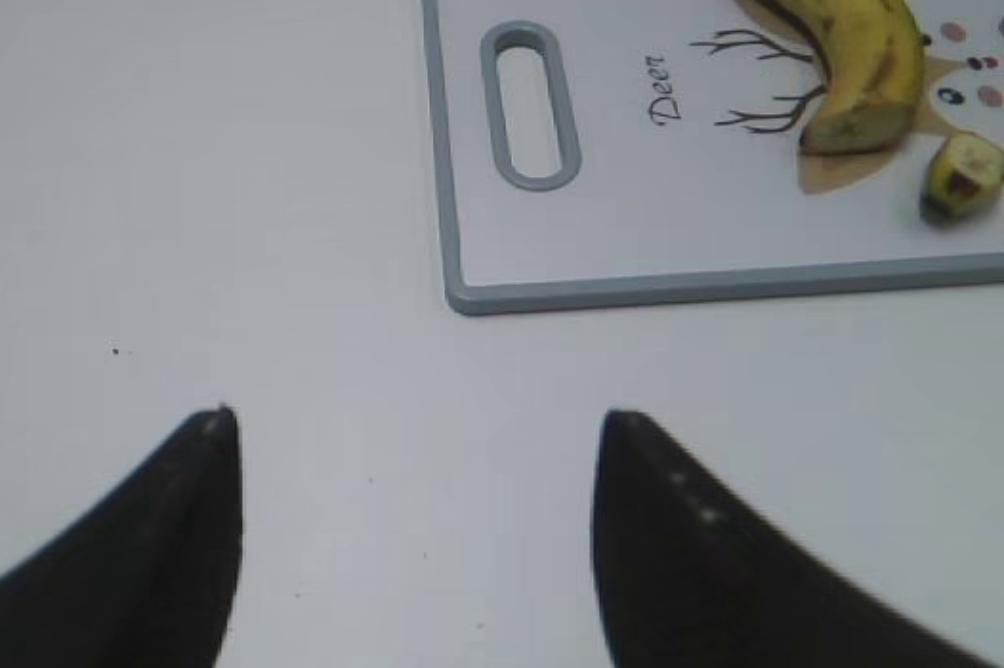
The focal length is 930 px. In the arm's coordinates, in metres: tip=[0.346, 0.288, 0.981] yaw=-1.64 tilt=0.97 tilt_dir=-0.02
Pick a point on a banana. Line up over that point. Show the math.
Banana: pixel (857, 20)
Where the gripper would land: below the image
Gap right in the image ≈ 0.188 m
Gap up in the image ≈ 0.279 m
Image right, in the arm's axes = (cos(yaw), sin(yaw)) = (cos(-1.64), sin(-1.64)) = (-0.069, -0.998)
Image up, in the arm's axes = (-sin(yaw), cos(yaw)) = (0.998, -0.069)
Move = gap right × image right + gap up × image up = 0.188 × (-0.069, -0.998) + 0.279 × (0.998, -0.069) = (0.265, -0.207) m
Goal = tip + move = (0.346, 0.288) + (0.265, -0.207) = (0.611, 0.081) m
Length of the move = √(0.265² + (-0.207)²) = 0.336 m
Lined up already (within 0.02 m)? 0.336 ≥ 0.02, so no
